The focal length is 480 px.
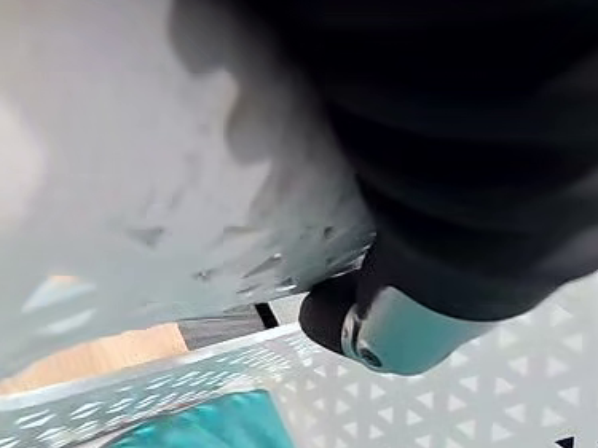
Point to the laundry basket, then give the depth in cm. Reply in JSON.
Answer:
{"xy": [34, 187], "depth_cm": 4.4}

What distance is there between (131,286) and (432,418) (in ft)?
0.562

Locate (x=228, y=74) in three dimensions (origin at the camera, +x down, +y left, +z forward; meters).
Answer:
(-0.016, 0.008, 0.051)

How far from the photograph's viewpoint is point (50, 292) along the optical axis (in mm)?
56

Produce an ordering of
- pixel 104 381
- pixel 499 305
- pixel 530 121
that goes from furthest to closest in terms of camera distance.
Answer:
1. pixel 104 381
2. pixel 499 305
3. pixel 530 121

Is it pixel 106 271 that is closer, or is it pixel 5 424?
pixel 106 271

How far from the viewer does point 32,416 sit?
0.099 metres

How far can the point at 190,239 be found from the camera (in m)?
0.062

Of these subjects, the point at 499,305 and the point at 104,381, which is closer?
the point at 499,305

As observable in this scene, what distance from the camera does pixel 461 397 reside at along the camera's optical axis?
19.6 centimetres

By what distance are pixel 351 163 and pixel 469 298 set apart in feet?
0.086

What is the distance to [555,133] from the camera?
5.0 centimetres

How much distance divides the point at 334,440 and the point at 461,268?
0.594 ft

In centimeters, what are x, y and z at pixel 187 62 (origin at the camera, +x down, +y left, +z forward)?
(-1.6, 1.1, 4.8)

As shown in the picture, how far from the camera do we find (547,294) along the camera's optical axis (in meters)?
0.072

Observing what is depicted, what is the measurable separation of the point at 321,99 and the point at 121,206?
2.7 cm

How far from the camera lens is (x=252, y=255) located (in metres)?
0.077

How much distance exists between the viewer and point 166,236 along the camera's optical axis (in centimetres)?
5.9
